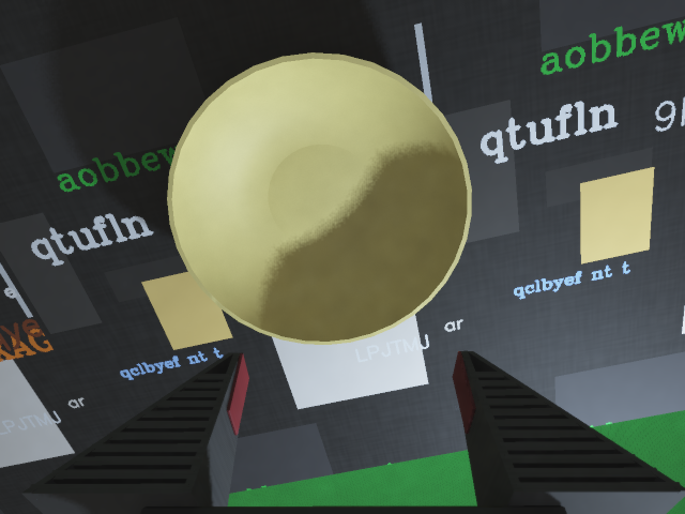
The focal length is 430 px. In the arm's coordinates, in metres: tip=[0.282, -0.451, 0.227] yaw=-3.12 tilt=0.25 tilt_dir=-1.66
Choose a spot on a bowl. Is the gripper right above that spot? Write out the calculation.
Bowl: pixel (319, 198)
Where the gripper would land: (340, 189)
Error right in the image: about -0.015 m
Error up in the image: about -0.007 m
Image right, in the arm's axes = (cos(yaw), sin(yaw)) = (cos(-3.12), sin(-3.12)) = (-1.000, -0.022)
Image up, in the arm's axes = (-sin(yaw), cos(yaw)) = (0.022, -1.000)
Move = error right * image right + error up * image up = -0.015 * (-1.000, -0.022) + (-0.007) * (0.022, -1.000) = (0.015, 0.007) m
New position = tip + move = (0.282, -0.451) + (0.015, 0.007) = (0.297, -0.444) m
Distance to move = sqrt(0.015^2 + 0.007^2) = 0.017 m
Lined up (within 0.02 m)? 0.017 < 0.02, so yes
